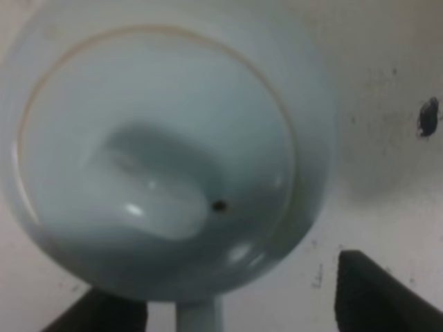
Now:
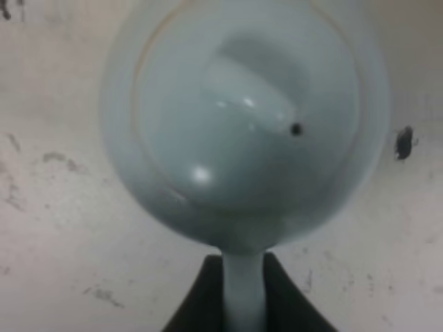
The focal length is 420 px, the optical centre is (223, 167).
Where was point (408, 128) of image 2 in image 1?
[433, 101]
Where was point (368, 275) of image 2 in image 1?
[387, 268]
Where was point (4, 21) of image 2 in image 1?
out of view
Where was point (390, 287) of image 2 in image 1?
[411, 280]
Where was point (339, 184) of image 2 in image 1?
[352, 168]
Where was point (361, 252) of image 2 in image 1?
[379, 244]
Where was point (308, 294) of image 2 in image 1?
[319, 290]
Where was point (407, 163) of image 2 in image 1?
[433, 140]
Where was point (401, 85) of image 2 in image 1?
[425, 49]
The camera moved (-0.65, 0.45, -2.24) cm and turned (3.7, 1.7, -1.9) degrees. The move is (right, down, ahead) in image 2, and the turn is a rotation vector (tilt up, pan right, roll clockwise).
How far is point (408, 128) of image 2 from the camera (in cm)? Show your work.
Match in image 1: (433, 101)
Lens distortion: small
Corrected for the turn = (433, 101) rotated by (-3.7, -1.7, 1.9) degrees = (418, 136)
Disparity in x = 418 − 408 = 10 px
Pixels from centre = 418 − 223 = 195 px
Depth = (focal length × move right − pixels from centre × move ahead) ÷ disparity = (420 × (-0.65) − 195 × (-2.24)) ÷ 10 = (-273 − (-436.8)) ÷ 10 = 163.8 ÷ 10 = 16.4 cm
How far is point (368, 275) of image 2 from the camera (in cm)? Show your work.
Match in image 1: (387, 268)
Lens distortion: small
Corrected for the turn = (387, 268) rotated by (-3.7, -1.7, 1.9) degrees = (372, 301)
Disparity in y = 301 − 275 = 26 px
Pixels from centre = 301 − 167 = 134 px
Depth = (focal length × move down − pixels from centre × move ahead) ÷ disparity = (420 × 0.45 − 134 × (-2.24)) ÷ 26 = (189 − (-300.16)) ÷ 26 = 489.16 ÷ 26 = 18.8 cm
